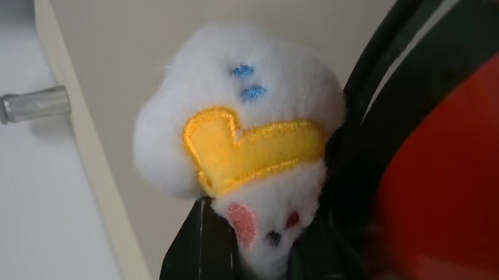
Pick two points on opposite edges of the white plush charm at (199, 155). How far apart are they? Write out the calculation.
Actual span ≈ 4.3 cm
Edge pixels: (135, 130), (317, 203)
Span in the image = √((317 − 135)² + (203 − 130)²) = 196 px
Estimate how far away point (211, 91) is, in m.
0.07
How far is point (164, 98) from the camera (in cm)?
7.7
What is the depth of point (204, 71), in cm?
7.4
